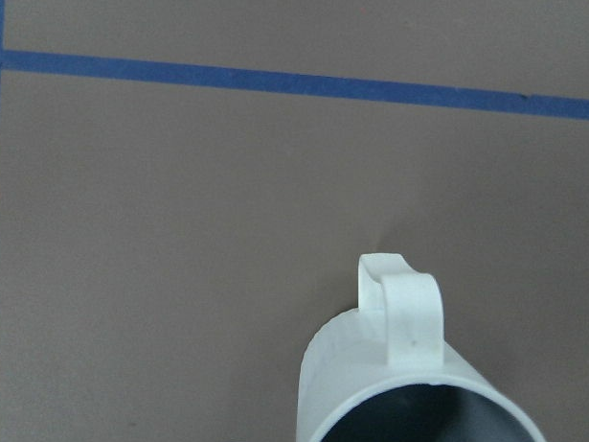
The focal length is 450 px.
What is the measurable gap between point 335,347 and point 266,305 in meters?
0.056

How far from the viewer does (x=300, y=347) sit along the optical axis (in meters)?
0.228

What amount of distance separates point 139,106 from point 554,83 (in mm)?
204

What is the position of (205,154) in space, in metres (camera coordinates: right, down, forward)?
(-0.044, -0.033, 0.223)

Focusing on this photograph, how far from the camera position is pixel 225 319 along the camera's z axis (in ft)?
0.746

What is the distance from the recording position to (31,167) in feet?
0.736

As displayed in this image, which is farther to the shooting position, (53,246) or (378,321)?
(53,246)

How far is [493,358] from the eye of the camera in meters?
0.226

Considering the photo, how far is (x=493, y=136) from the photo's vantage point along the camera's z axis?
220mm

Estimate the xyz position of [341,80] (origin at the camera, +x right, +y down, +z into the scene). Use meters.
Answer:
(0.023, -0.069, 0.219)

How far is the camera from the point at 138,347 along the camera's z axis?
0.229 m

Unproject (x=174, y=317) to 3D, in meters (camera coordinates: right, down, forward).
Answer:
(-0.061, 0.050, 0.228)

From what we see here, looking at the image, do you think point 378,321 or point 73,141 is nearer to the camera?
point 378,321

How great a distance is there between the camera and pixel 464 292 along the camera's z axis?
8.83 inches

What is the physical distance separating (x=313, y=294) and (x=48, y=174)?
0.147 meters

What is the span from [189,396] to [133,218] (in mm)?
96

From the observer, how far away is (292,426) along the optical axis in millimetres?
230

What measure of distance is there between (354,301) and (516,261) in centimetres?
8.3

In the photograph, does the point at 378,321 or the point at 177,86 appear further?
the point at 177,86

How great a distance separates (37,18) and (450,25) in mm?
202

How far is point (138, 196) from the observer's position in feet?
0.736
